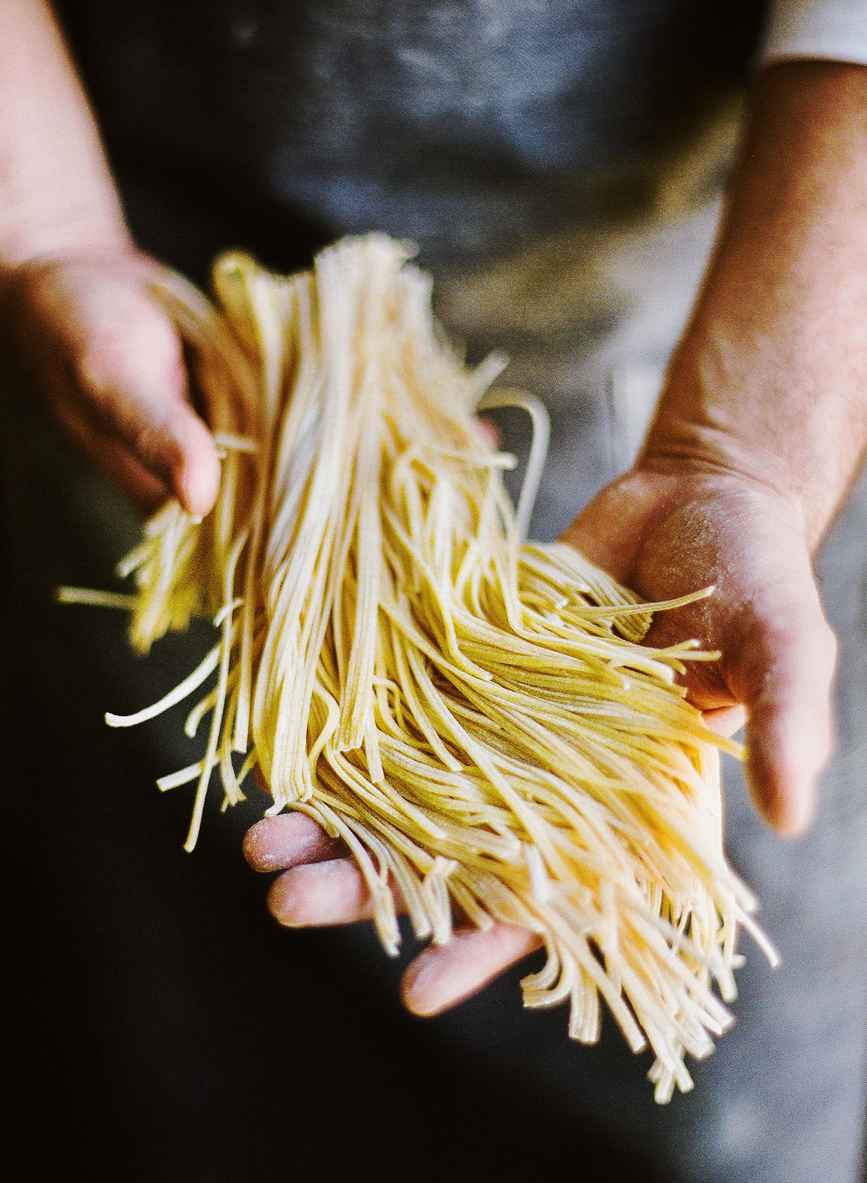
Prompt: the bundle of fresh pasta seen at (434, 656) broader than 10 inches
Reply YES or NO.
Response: NO.

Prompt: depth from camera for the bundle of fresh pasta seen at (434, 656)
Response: 31.5 centimetres.

